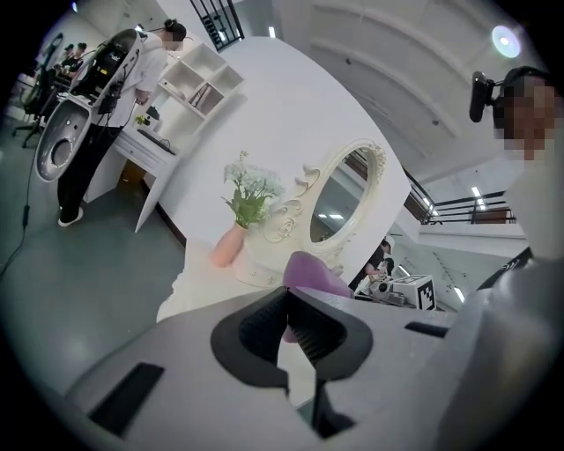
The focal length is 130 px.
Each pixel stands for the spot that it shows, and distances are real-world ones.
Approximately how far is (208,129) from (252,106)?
59.7 cm

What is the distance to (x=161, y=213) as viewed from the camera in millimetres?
1317

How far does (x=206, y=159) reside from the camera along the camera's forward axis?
128.5 centimetres

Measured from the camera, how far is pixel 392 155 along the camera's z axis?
1.030m

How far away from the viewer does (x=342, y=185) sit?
3.127 metres

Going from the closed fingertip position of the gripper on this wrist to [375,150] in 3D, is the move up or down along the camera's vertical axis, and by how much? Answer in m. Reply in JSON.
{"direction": "up", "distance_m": 0.426}

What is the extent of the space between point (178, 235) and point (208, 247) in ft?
4.455

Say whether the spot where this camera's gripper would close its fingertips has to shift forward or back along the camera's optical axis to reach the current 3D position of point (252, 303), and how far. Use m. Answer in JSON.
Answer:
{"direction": "back", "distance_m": 0.030}

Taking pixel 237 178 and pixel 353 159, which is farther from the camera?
pixel 353 159

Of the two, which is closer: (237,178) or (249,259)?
(237,178)

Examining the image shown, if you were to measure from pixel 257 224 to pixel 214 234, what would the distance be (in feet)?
3.607

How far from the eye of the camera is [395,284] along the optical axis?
0.601 feet

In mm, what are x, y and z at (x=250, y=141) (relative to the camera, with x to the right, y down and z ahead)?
(-355, -882, 1278)

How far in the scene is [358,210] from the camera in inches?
31.43

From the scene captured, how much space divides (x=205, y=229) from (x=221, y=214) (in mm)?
250

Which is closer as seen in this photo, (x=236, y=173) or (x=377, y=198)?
(x=236, y=173)

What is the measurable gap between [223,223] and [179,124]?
154.6cm

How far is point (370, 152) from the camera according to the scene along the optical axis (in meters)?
0.566

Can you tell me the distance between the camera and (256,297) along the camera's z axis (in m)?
0.089

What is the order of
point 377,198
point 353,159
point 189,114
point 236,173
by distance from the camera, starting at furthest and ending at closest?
point 353,159 > point 189,114 > point 377,198 > point 236,173

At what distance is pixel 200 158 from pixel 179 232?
883mm

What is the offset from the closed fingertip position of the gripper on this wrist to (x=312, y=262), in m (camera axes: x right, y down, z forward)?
(0.035, 0.006, 0.080)

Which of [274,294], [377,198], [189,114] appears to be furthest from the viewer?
[189,114]

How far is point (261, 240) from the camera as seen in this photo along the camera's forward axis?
1.461 ft

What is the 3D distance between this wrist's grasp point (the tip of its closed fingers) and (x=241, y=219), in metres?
0.230

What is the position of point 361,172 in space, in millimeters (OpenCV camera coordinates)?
(2079, -1359, 3119)

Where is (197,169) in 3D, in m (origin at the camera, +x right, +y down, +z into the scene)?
(-0.969, -0.606, 1.290)
